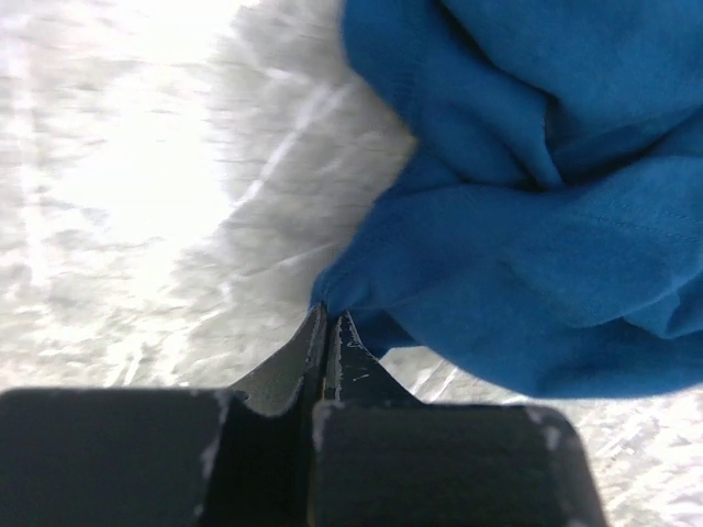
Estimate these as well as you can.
Determine whether the point at (63, 326) is positioned farther from the camera than the point at (447, 73). Answer: yep
Determine whether the point at (60, 66) is positioned farther from the camera than the point at (341, 253). Answer: nope
Where along the depth axis is the point at (76, 203), counting from the camera? Use a full sentence. Answer: The camera depth at the point at (76, 203) is 5.8 inches.
Tell me how far into the scene the point at (638, 302) sits, measured from the camera. Use a full sentence. Answer: The camera sees the point at (638, 302) at a depth of 5.7 inches.
If I'm looking through this camera, how far away is the point at (204, 169)? Use a full sentence. Answer: The depth of the point at (204, 169) is 5.9 inches.
